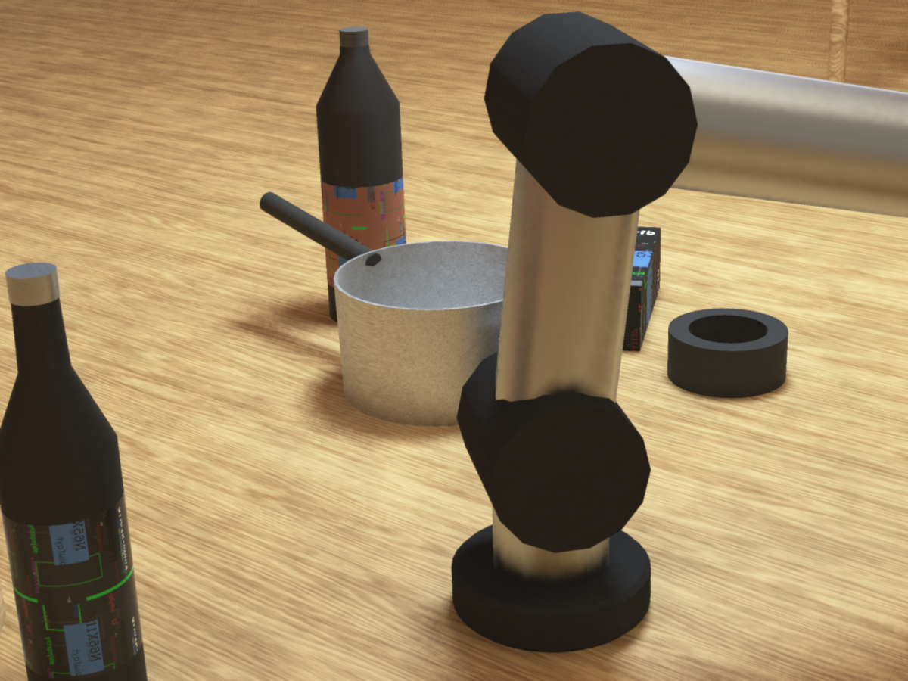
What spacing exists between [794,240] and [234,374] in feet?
2.419

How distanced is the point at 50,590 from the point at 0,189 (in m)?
1.378

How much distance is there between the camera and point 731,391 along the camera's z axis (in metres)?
1.441

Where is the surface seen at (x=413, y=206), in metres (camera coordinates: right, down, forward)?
(-0.055, -0.181, 2.067)

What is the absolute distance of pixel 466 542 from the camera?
1130 millimetres

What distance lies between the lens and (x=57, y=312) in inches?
36.06

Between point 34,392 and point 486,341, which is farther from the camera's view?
point 486,341

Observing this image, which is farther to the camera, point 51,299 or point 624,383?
point 624,383

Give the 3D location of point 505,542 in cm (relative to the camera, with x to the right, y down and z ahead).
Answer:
(3.6, 14.1, 107.0)

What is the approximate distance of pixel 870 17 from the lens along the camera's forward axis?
3.270 m

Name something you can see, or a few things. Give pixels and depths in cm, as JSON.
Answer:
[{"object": "pot", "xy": [408, 343], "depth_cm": 137.8}, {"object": "bottle", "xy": [63, 505], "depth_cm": 92.8}]

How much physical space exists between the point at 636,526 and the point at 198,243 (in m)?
0.906

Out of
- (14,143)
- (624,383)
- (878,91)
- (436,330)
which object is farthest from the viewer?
(14,143)

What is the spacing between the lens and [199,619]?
1.109 metres

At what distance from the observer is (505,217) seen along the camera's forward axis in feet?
6.579

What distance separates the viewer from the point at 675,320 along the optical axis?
1504 mm

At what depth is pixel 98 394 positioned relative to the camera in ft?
4.921

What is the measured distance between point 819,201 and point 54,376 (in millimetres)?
509
